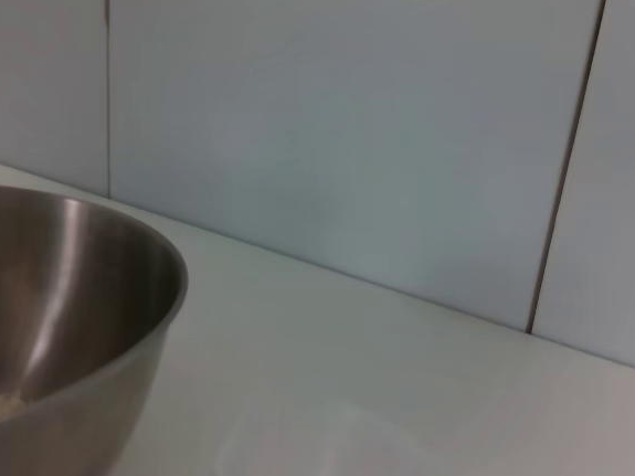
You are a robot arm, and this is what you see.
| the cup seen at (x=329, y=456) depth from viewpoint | 0.301 metres. |
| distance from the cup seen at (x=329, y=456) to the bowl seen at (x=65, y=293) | 0.140 metres. |
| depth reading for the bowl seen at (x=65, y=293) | 0.308 metres. |
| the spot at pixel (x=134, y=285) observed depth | 0.284 metres. |
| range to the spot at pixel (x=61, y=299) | 0.308 metres. |
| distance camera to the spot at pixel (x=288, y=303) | 0.453 metres. |
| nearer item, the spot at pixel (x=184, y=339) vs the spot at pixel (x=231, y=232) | The spot at pixel (x=184, y=339). |
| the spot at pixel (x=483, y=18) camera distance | 0.406 metres. |
